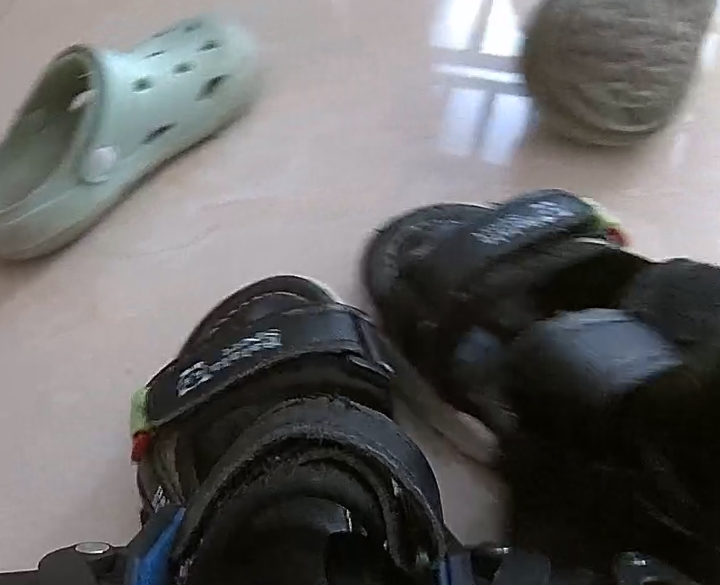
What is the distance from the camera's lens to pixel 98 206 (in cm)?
25.5

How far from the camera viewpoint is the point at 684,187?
238mm

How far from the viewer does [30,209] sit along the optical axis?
0.241 metres

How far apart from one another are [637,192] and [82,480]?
23.1cm

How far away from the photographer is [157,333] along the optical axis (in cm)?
21.8

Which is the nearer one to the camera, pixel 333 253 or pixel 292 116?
pixel 333 253

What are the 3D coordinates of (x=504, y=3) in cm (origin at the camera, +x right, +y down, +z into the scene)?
(8.5, -16.6, 33.2)

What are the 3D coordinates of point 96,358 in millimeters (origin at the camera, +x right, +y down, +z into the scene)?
(-95, 23, 216)

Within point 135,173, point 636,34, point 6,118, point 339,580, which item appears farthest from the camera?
point 6,118

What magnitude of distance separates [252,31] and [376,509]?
303 millimetres

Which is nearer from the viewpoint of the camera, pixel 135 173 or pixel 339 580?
pixel 339 580

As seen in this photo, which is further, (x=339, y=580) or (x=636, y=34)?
(x=636, y=34)

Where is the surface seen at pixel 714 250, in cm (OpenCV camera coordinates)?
(13.7, -2.0, 21.8)

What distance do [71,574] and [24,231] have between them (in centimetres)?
20.1

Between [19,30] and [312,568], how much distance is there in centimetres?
46.2

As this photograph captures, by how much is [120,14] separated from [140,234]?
22.3cm

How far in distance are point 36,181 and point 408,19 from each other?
0.210 metres

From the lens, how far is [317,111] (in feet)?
0.928

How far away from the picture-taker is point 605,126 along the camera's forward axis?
230 mm

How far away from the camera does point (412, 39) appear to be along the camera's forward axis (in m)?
0.312

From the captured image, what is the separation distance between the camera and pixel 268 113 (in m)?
0.287

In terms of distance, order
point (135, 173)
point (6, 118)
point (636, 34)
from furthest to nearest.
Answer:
point (6, 118), point (135, 173), point (636, 34)

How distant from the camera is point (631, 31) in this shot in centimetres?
21.8
